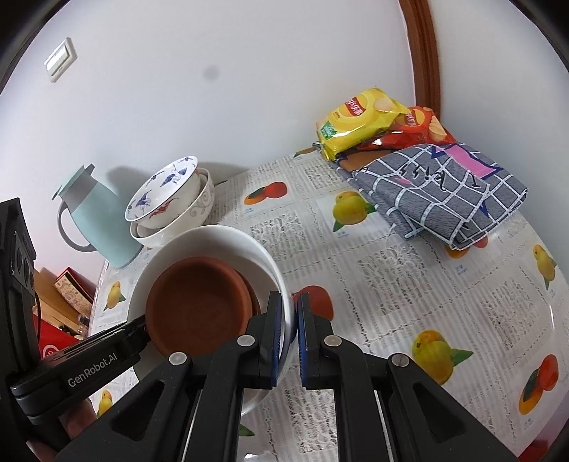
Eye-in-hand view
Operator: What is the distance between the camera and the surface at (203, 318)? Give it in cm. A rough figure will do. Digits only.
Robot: 13
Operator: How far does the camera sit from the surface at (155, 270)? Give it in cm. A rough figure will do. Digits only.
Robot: 14
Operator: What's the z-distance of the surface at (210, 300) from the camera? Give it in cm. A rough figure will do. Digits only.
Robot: 13
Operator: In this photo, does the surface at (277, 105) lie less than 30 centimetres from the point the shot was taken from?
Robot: No
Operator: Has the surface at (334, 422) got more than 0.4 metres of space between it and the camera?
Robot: No
